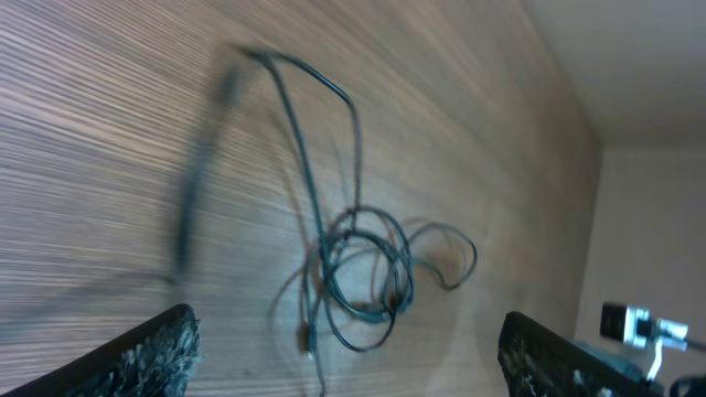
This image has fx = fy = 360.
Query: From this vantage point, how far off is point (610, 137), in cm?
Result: Around 85.6 cm
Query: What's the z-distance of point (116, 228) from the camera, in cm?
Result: Around 18.8 cm
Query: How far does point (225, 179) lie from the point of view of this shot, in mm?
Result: Around 228 mm
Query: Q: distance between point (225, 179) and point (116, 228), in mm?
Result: Around 66 mm
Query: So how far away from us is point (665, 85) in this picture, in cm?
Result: Around 63.9 cm
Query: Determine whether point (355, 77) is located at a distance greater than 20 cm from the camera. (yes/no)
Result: Yes
